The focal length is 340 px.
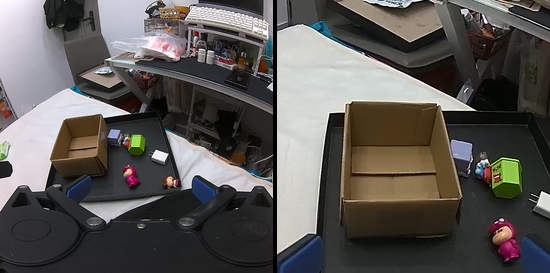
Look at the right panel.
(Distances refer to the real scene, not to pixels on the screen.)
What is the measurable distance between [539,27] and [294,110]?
1.623 feet

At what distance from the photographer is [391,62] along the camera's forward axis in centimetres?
87.0

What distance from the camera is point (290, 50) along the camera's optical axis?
833 millimetres

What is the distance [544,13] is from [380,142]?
0.403 metres

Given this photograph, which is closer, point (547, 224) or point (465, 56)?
point (547, 224)

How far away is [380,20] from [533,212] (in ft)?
2.368

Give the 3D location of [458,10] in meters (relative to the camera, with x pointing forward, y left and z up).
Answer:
(0.713, -0.097, 0.283)

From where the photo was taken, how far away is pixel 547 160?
0.584 m

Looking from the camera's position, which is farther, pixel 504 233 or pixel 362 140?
pixel 362 140

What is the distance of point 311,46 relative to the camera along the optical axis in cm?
85.0

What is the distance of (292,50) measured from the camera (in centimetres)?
83.3

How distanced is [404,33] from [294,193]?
61.1 cm

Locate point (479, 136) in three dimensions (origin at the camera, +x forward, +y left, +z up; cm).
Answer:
(62.8, -12.4, 0.0)

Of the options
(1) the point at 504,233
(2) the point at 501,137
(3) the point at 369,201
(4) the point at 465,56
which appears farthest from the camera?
(4) the point at 465,56

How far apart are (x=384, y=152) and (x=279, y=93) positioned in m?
0.303

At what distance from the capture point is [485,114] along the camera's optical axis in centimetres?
63.8

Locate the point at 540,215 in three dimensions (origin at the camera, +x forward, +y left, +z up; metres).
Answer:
(0.506, -0.204, -0.125)

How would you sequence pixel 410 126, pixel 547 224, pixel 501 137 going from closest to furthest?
pixel 547 224, pixel 410 126, pixel 501 137

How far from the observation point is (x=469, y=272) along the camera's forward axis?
42.5cm

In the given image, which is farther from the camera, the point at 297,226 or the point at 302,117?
the point at 302,117

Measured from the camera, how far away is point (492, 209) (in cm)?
50.9

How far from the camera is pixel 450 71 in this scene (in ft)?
3.562

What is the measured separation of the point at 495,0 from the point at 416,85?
0.818 feet
